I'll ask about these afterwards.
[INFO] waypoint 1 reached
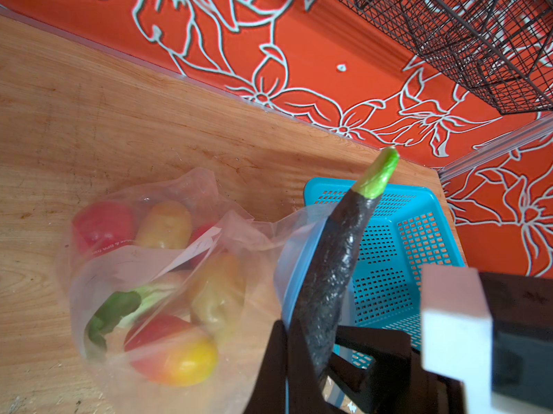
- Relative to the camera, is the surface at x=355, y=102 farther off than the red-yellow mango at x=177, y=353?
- Yes
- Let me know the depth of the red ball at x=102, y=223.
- The red ball at x=102, y=223 sits 26.1 cm from the camera.
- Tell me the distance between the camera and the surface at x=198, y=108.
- From the lens, the surface at x=198, y=108 is about 43.0 cm away.
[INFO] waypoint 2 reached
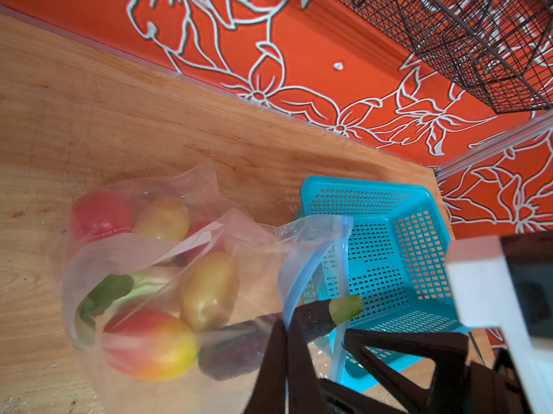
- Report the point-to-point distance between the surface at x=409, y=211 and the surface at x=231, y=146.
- The distance separating the surface at x=409, y=211 and the surface at x=231, y=146 is roughly 42.2 cm.
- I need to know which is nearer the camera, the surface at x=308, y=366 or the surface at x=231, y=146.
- Comparing the surface at x=308, y=366 with the surface at x=231, y=146, the nearer to the camera is the surface at x=308, y=366.
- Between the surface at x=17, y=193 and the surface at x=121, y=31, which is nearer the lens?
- Measured from the camera, the closer of the surface at x=121, y=31 and the surface at x=17, y=193 is the surface at x=17, y=193.
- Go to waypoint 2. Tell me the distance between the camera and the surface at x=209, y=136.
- The camera is separated from the surface at x=209, y=136 by 42.0 cm.
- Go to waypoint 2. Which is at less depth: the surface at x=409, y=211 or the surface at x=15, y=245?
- Of the two, the surface at x=409, y=211 and the surface at x=15, y=245, the one nearest the camera is the surface at x=15, y=245.
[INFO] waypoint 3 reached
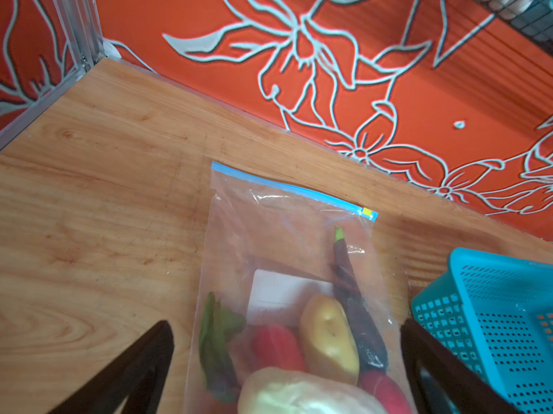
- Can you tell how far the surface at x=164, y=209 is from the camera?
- The distance from the camera to the surface at x=164, y=209 is 28.8 cm.
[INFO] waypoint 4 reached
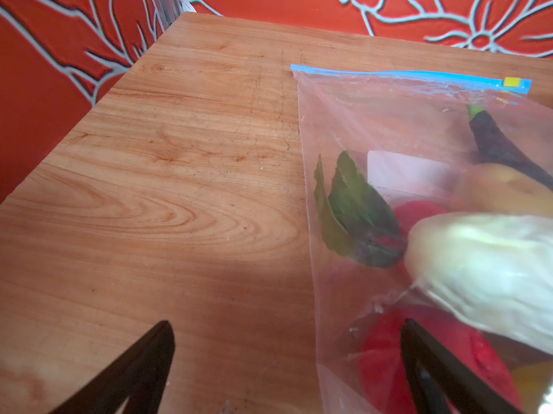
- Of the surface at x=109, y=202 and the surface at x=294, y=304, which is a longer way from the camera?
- Comparing how far the surface at x=109, y=202 and the surface at x=294, y=304 are from the camera, the farther is the surface at x=109, y=202.
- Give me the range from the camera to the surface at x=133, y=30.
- The estimated depth of the surface at x=133, y=30 from the camera is 36.1 cm.
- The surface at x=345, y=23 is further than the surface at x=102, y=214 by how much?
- The depth gap between the surface at x=102, y=214 and the farther surface at x=345, y=23 is 17.0 cm.
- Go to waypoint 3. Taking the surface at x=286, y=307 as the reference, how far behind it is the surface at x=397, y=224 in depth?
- From the viewpoint, the surface at x=397, y=224 is farther than the surface at x=286, y=307 by approximately 15.3 cm.
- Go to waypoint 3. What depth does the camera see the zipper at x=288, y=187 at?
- The range from the camera to the zipper at x=288, y=187 is 35.1 cm.
